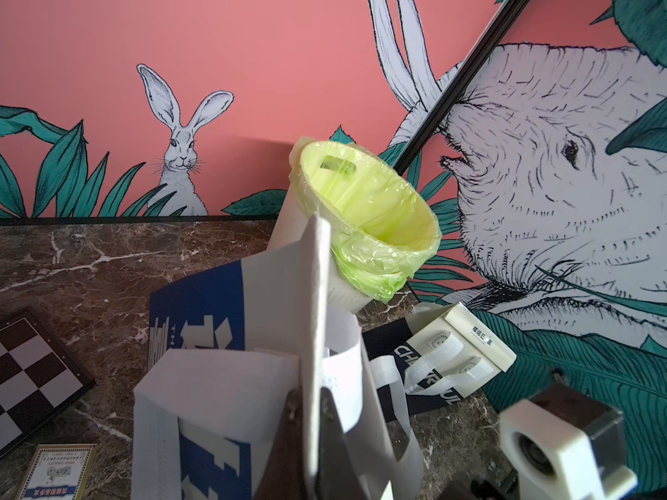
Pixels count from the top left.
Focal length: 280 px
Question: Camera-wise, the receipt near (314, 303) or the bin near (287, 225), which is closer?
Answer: receipt

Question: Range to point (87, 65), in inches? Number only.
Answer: 14.6

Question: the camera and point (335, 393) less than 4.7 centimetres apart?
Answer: No

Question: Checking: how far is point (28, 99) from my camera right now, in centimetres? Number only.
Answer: 35.8

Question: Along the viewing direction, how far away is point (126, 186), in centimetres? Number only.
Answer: 52.9

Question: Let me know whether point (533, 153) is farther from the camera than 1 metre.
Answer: No

